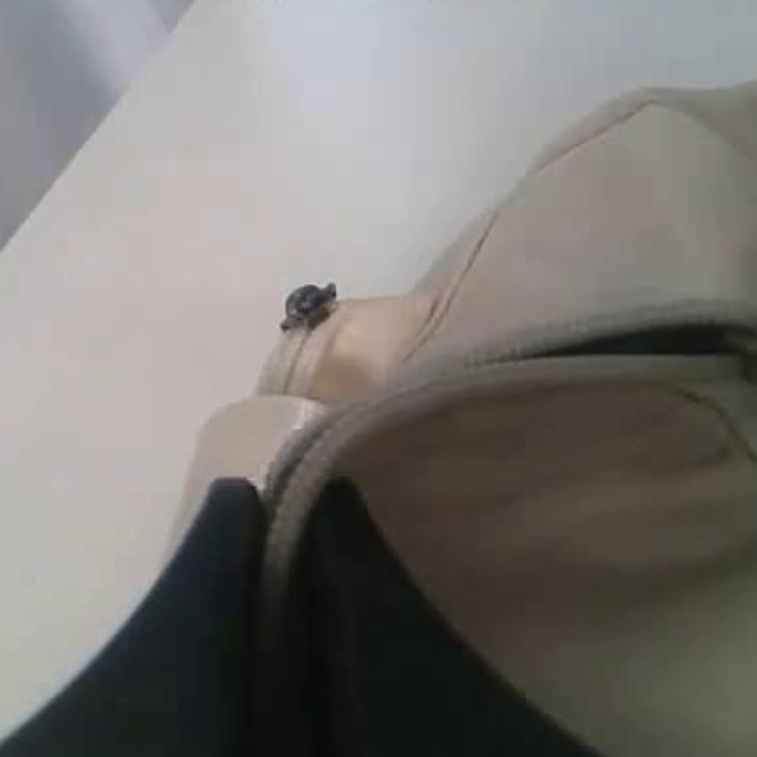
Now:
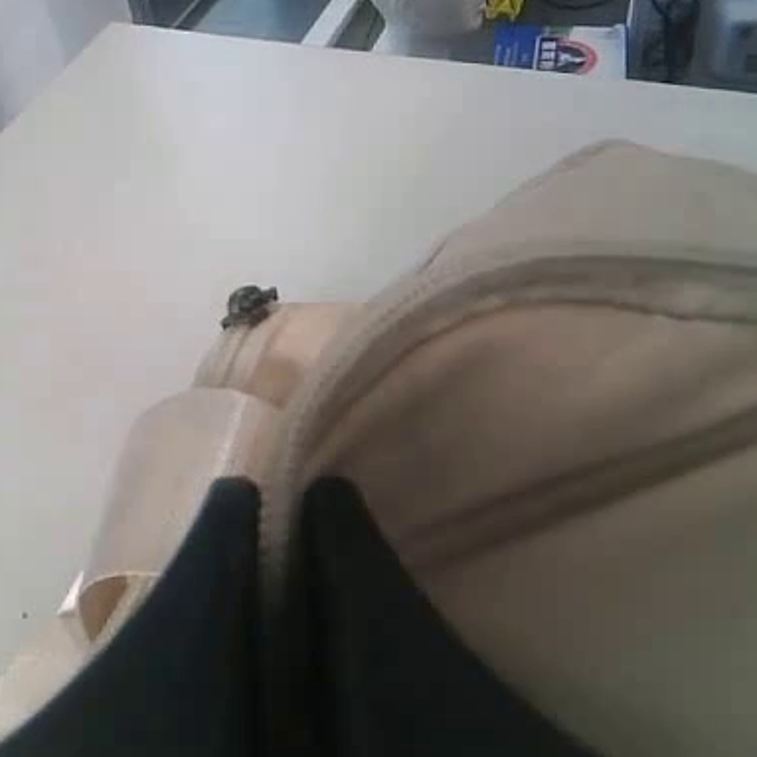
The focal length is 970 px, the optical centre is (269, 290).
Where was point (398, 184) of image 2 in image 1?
[498, 137]
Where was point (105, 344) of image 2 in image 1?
[207, 325]
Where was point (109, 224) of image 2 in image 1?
[208, 203]
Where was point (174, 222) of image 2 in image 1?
[271, 196]
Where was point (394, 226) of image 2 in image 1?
[494, 182]
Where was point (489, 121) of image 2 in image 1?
[596, 60]
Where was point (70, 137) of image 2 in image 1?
[169, 118]
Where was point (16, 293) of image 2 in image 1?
[123, 279]
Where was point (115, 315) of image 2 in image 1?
[216, 295]
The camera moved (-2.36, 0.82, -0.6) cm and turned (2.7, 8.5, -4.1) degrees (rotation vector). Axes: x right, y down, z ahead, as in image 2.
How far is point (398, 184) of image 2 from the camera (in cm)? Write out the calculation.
Match in image 1: (498, 137)
Lens distortion: small
Without the rotation = (498, 137) rotated by (-2.7, -8.5, 4.1) degrees = (358, 198)
Shift in x = 358 - 398 = -40 px
Pixels from centre = 358 - 269 = 89 px
Depth = (focal length · move right - pixels from centre · move ahead) / shift = (970 · (-2.36) - 89 · (-0.6)) / (-40) = (-2289.2 - (-53.4)) / (-40) = -2235.8 / (-40) = 55.9 cm
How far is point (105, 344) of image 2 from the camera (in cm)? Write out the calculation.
Match in image 1: (207, 325)
Lens distortion: small
Without the rotation = (207, 325) rotated by (-2.7, -8.5, 4.1) degrees = (56, 362)
Shift in x = 56 - 105 = -49 px
Pixels from centre = 56 - 269 = -213 px
Depth = (focal length · move right - pixels from centre · move ahead) / shift = (970 · (-2.36) - (-213) · (-0.6)) / (-49) = (-2289.2 - 127.8) / (-49) = -2417 / (-49) = 49.3 cm
